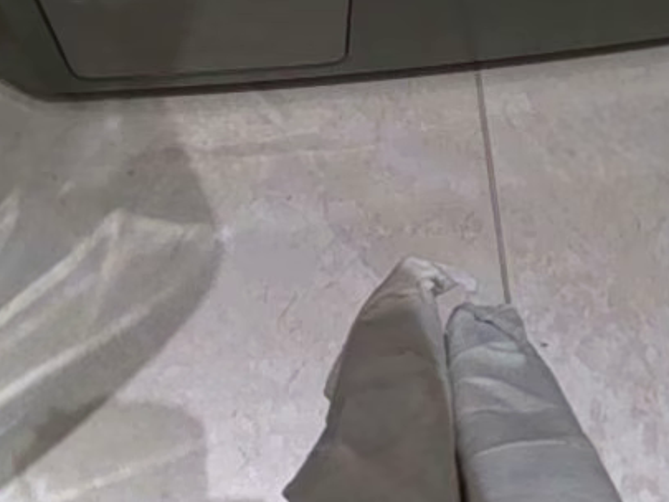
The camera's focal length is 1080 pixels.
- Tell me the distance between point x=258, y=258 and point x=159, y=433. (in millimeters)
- Roughly 122 mm.
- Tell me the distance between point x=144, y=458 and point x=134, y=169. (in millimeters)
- Roughly 179 mm.
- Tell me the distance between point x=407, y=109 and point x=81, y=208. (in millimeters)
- Roughly 211 mm.
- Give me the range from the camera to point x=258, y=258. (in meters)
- Approximately 0.662 m.
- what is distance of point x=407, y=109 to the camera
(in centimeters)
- Around 69.3 cm.
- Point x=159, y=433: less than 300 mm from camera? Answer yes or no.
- no
